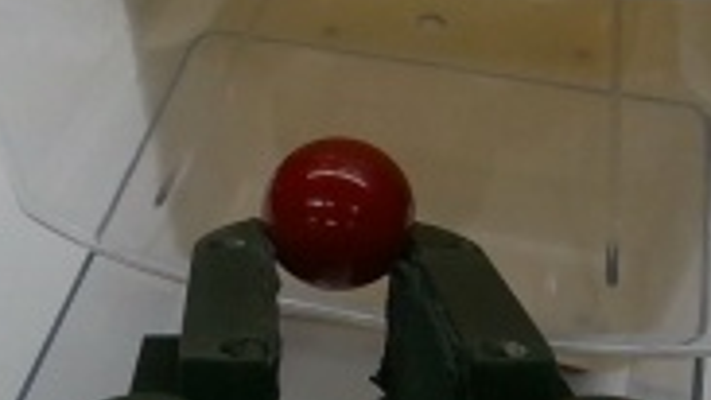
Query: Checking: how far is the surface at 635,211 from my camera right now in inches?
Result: 5 in
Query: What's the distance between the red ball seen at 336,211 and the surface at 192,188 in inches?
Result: 2 in
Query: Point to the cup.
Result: I don't see any cup in this image.
